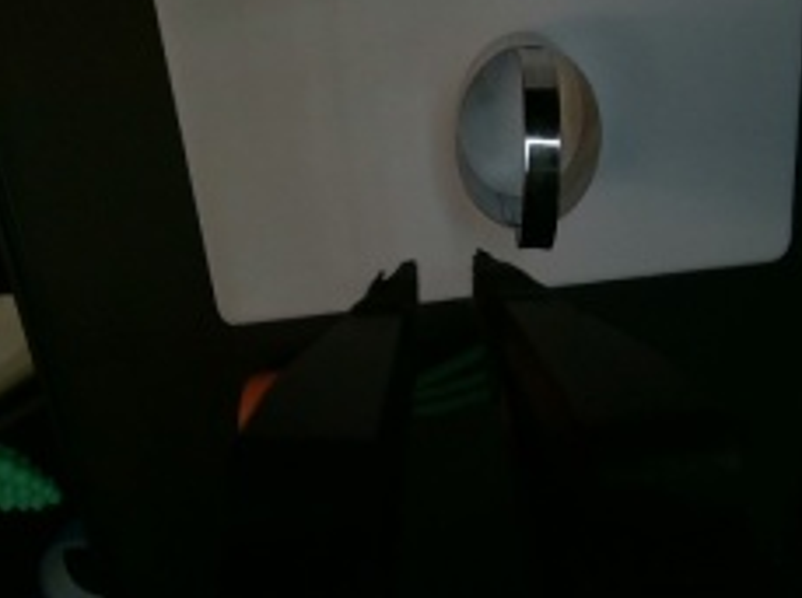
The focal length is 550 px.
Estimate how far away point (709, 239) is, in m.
0.249
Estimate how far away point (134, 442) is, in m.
0.297
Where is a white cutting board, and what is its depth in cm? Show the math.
Position in the image: (320, 36)
Edge pixels: (166, 48), (800, 48)
Size in the image = 800 − 166 = 634 px
Real size ≈ 27.3 cm
Depth = focal length × real size / size in the image = 550 × 27.3 / 634 = 23.7 cm
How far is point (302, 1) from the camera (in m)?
0.240
